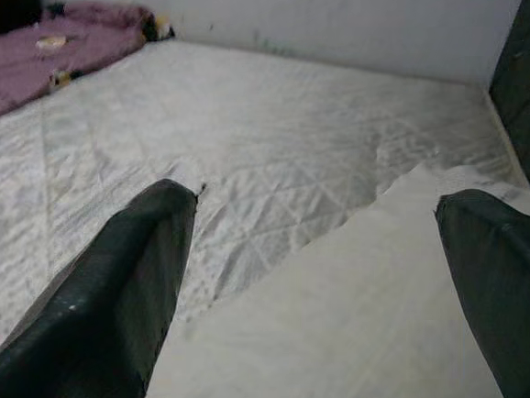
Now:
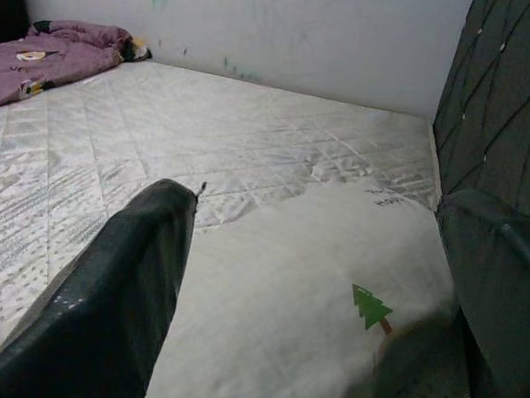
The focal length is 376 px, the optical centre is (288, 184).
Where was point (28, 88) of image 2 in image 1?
[57, 79]
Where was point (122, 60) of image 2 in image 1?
[145, 40]
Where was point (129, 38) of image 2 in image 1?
[151, 15]
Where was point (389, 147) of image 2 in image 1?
[450, 122]
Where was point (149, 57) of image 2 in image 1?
[172, 35]
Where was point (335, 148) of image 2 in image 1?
[393, 126]
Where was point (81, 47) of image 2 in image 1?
[101, 29]
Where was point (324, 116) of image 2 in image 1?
[371, 90]
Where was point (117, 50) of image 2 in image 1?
[140, 30]
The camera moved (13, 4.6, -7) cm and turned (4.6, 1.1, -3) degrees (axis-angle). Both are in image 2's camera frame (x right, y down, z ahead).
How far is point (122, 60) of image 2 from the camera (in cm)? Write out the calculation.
Same point in image 1: (145, 40)
Lens distortion: small
Without the rotation = (145, 40) rotated by (-4.6, -1.1, 3) degrees = (148, 66)
Parallax in x = 148 - 122 = 26 px
Pixels from centre = 148 - 288 = -140 px
Depth = (focal length * move right - pixels from centre * move ahead) / parallax = (376 * 13 - (-140) * (-7)) / 26 = (4888 - 980) / 26 = 3908 / 26 = 150.3 cm
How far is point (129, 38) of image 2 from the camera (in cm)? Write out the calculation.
Same point in image 1: (151, 15)
Lens distortion: small
Without the rotation = (151, 15) rotated by (-4.6, -1.1, 3) degrees = (155, 42)
Parallax in x = 155 - 129 = 26 px
Pixels from centre = 155 - 288 = -133 px
Depth = (focal length * move right - pixels from centre * move ahead) / parallax = (376 * 13 - (-133) * (-7)) / 26 = (4888 - 931) / 26 = 3957 / 26 = 152.2 cm
